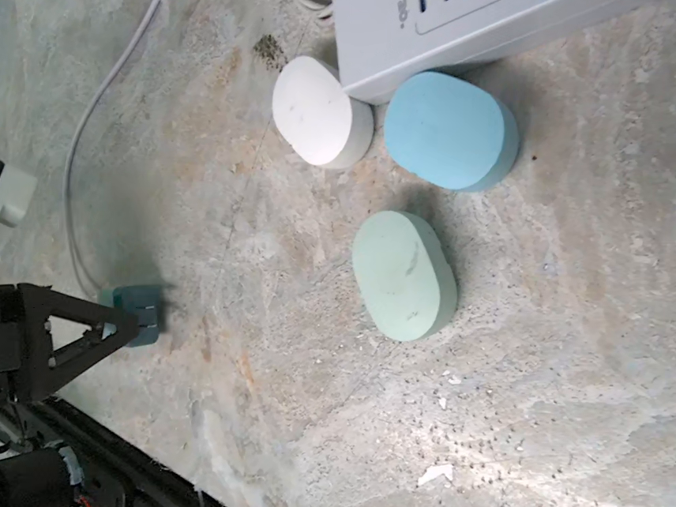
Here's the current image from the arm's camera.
the spot at pixel x=492, y=211 distance from lens: 25 cm
proximity winner the spot at pixel x=365, y=329 vs the spot at pixel x=218, y=174: the spot at pixel x=365, y=329
the spot at pixel x=492, y=211 / the spot at pixel x=675, y=210 distance: 7 cm
measured distance the spot at pixel x=467, y=214 to the spot at pixel x=365, y=329: 8 cm
